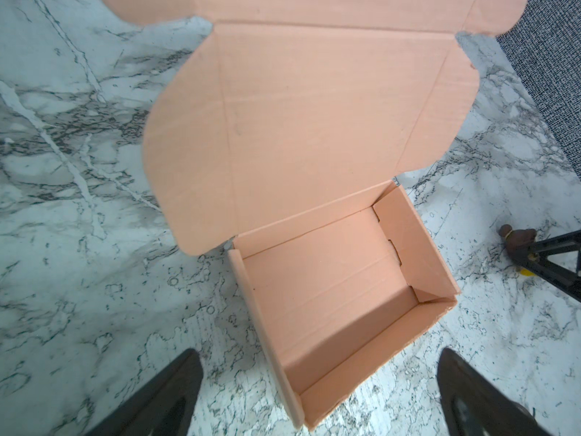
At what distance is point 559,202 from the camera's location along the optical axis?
1.137 feet

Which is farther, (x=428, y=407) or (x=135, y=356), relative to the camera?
(x=428, y=407)

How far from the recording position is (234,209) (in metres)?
0.126

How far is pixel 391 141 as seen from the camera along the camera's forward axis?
0.155 metres

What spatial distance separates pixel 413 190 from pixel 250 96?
0.228 metres

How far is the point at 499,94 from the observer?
1.307 feet

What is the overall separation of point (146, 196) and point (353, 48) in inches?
6.44

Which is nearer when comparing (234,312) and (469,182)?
(234,312)

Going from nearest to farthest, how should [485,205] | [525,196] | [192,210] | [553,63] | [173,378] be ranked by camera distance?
[173,378] < [192,210] < [485,205] < [525,196] < [553,63]

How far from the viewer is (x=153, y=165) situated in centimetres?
8.6

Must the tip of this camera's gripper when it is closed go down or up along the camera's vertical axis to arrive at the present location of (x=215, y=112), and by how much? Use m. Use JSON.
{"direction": "up", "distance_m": 0.087}

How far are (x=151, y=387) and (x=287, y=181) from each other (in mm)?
97

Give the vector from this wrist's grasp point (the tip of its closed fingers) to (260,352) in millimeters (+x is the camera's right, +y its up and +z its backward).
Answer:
(-29, -36, -77)

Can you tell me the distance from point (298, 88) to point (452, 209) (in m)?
0.258

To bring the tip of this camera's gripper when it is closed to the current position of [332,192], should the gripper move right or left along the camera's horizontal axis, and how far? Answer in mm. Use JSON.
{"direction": "right", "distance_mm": 20}

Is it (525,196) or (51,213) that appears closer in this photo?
(51,213)

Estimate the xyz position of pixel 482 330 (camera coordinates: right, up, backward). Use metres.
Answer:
(0.197, -0.108, -0.229)

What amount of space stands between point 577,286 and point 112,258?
0.385m

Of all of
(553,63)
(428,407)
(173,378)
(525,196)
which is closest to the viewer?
(173,378)

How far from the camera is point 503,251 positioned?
0.275 meters

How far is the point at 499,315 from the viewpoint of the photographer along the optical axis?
0.241m

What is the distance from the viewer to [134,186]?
0.615 feet

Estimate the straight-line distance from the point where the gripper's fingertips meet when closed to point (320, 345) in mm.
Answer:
96

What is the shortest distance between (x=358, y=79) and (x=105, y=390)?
0.205m

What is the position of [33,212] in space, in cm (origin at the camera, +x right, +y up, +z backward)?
(-15.6, 0.3, -16.7)

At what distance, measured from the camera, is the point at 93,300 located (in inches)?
6.24

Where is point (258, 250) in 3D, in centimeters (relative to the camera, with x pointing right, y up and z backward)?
(-2.3, -2.3, -18.8)
